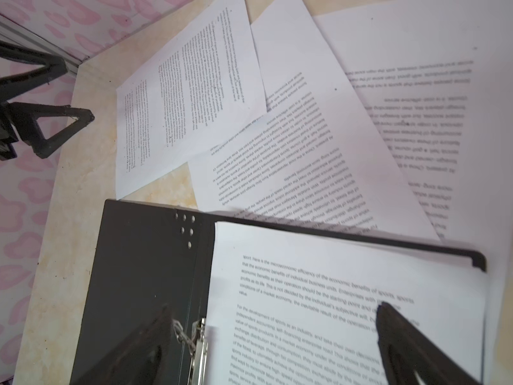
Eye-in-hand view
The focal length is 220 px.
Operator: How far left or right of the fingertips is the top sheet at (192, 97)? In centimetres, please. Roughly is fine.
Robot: left 11 cm
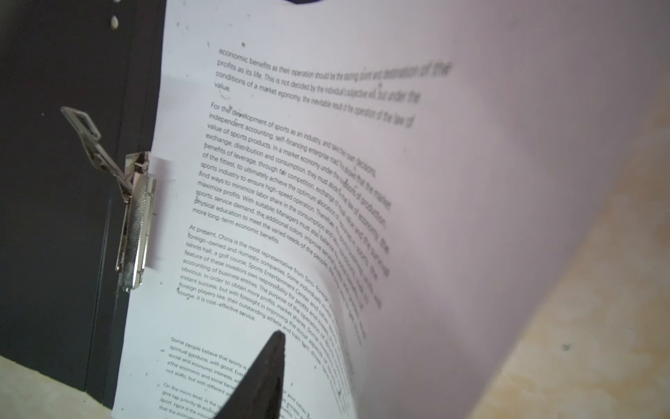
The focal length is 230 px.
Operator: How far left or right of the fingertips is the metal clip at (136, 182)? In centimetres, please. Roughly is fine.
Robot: left 11 cm
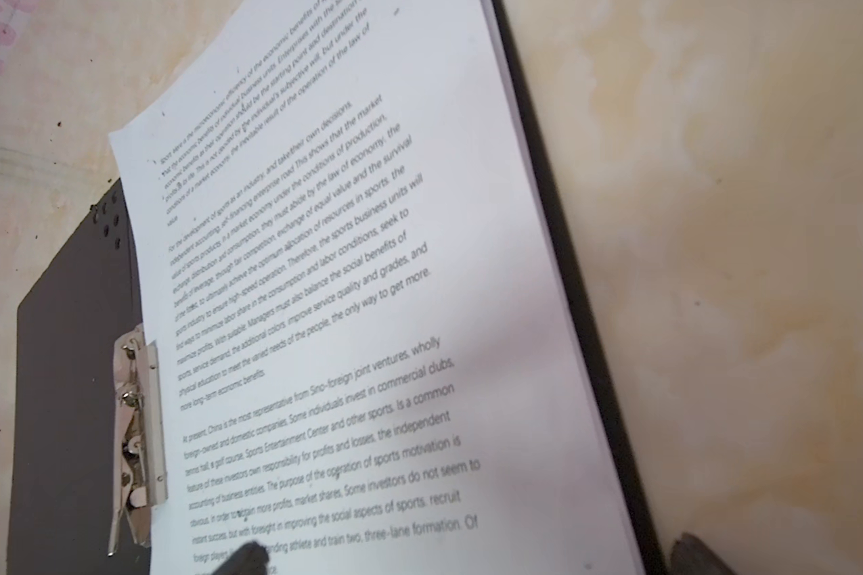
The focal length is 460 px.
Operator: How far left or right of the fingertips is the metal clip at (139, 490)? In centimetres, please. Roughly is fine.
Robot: left 15 cm
